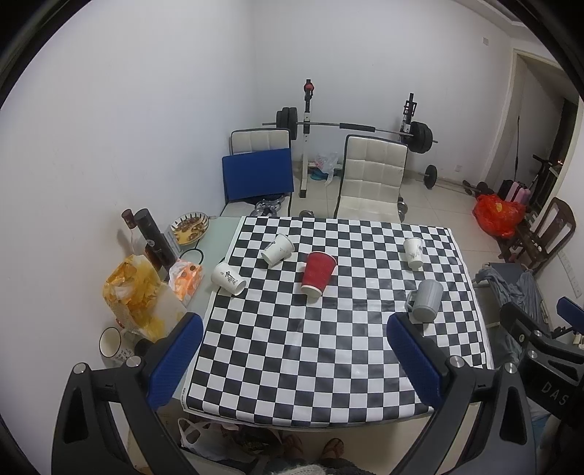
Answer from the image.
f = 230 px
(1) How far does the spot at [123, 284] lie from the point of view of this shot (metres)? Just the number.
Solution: 0.370
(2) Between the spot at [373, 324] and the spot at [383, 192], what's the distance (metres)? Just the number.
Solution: 1.055
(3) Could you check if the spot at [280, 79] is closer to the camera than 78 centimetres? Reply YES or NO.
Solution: NO
